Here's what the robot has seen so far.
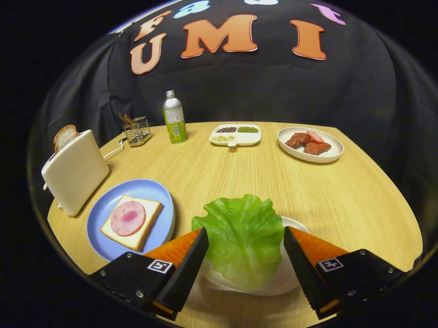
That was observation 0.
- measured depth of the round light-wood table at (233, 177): 0.31 m
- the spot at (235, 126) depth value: 0.55 m
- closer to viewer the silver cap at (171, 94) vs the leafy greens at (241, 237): the leafy greens
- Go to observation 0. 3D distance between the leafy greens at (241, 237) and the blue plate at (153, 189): 0.21 m
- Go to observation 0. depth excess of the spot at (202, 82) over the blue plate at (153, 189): 0.35 m
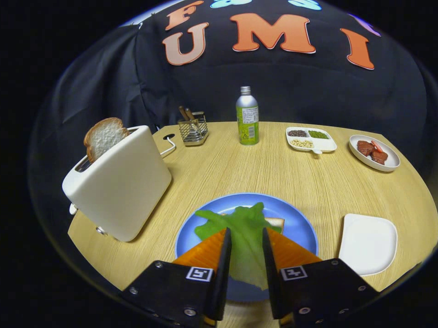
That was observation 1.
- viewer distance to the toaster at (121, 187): 0.21 m
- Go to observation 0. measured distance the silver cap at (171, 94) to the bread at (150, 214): 0.39 m
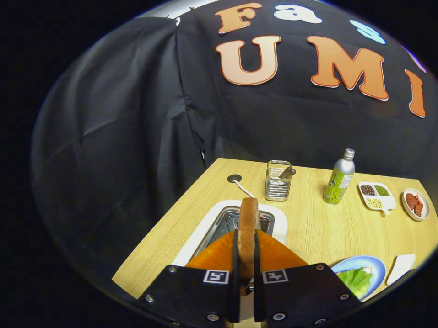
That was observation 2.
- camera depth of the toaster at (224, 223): 0.21 m
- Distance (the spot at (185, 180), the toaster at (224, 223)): 0.77 m
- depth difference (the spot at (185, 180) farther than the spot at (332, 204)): 0.60 m
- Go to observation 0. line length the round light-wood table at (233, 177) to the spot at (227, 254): 0.20 m
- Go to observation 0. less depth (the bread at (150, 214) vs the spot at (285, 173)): the bread at (150, 214)
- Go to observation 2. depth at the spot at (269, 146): 0.73 m
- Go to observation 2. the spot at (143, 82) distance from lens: 0.55 m
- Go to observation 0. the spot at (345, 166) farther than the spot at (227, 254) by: 0.16 m
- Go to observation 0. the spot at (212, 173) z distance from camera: 0.33 m
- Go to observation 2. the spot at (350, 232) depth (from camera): 0.24 m
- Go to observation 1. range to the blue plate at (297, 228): 0.18 m
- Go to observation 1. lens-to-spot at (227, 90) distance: 0.65 m
